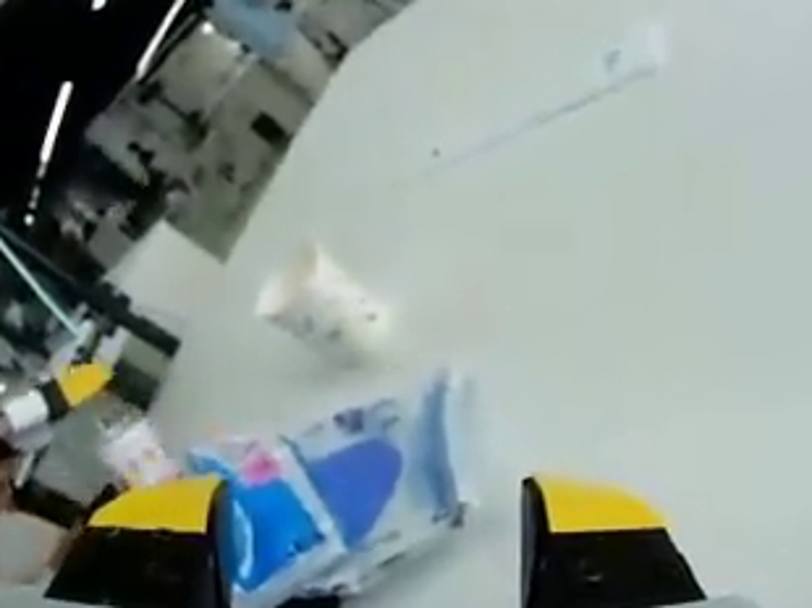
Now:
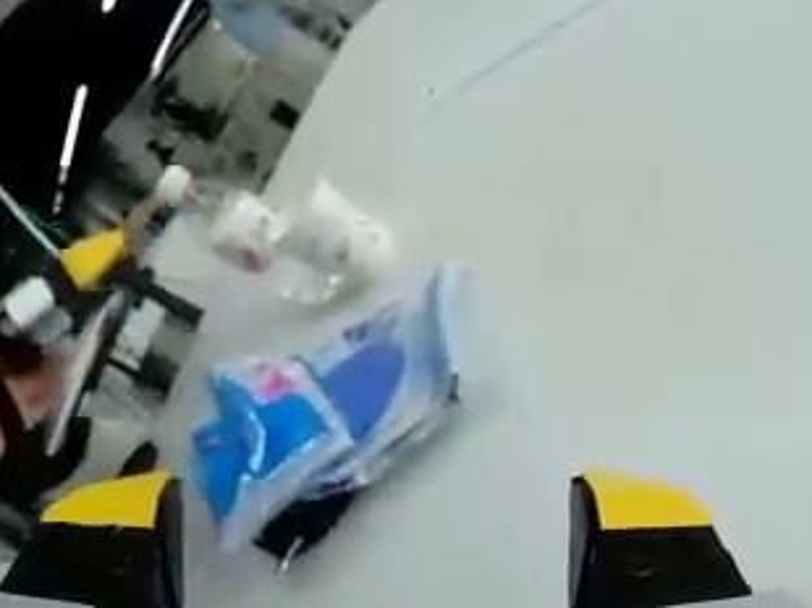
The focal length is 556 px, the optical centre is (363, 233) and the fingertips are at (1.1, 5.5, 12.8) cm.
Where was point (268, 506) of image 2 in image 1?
out of view
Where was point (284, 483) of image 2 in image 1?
[274, 591]
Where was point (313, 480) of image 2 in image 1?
[303, 586]
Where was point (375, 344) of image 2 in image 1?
[371, 440]
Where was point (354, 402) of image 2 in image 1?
[348, 505]
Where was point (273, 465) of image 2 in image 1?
[265, 572]
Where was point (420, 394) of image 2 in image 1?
[420, 508]
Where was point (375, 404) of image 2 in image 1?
[370, 509]
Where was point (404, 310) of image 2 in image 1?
[404, 414]
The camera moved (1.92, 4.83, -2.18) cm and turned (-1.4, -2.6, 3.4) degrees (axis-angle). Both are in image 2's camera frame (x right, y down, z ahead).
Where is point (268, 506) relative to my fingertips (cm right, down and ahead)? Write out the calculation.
Same point in image 1: out of view, so can't triangulate
Depth ≈ 26.7 cm
Right of the camera ≈ -5.1 cm
Down from the camera ≈ 14.5 cm
From the fingertips = (right, down, depth) - fingertips = (-5.1, 14.5, 26.7) - (1.1, 5.5, 12.8) = (-6.2, 9.0, 13.9) cm
Would closing now pinch that exact spot? no
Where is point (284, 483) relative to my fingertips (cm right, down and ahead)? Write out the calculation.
Same point in image 1: (274, 591)
Lens distortion: too large to triangulate
Depth ≈ 26.7 cm
Right of the camera ≈ -4.2 cm
Down from the camera ≈ 13.1 cm
From the fingertips = (right, down, depth) - fingertips = (-4.2, 13.1, 26.7) - (1.1, 5.5, 12.8) = (-5.3, 7.6, 13.9) cm
Would closing now pinch that exact spot? no
